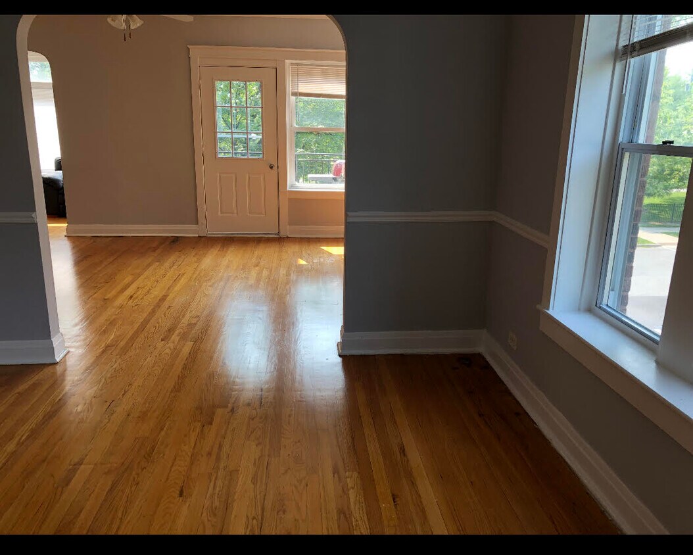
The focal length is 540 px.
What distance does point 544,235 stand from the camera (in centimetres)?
259

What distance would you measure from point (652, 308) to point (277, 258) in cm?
433

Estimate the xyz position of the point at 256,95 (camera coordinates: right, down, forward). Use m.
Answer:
(-1.10, -2.23, 6.55)

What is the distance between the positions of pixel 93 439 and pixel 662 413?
235 cm

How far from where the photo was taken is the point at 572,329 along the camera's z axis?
2.31 metres

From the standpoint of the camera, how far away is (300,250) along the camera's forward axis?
20.9 feet

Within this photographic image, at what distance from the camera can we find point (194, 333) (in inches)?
149

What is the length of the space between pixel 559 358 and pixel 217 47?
5.53 m

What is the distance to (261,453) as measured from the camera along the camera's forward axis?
7.94ft

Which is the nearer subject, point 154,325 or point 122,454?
point 122,454

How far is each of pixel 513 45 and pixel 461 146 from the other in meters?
0.61

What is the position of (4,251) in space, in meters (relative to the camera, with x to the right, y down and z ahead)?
(-1.96, -0.15, 3.08)

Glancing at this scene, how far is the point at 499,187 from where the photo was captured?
3229 millimetres

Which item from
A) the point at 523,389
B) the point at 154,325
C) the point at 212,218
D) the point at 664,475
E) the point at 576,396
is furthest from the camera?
the point at 212,218

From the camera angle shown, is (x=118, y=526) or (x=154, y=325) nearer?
(x=118, y=526)

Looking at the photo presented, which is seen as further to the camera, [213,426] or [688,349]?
[213,426]

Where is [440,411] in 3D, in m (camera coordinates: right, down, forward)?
(0.49, 0.70, 2.80)

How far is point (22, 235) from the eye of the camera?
3.07 metres

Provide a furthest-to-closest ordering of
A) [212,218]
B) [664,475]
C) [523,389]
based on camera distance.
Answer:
[212,218] → [523,389] → [664,475]

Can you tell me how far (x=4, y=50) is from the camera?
281 centimetres

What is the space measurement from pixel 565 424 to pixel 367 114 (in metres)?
1.94

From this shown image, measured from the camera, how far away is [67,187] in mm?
6648

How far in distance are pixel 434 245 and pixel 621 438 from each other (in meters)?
1.62
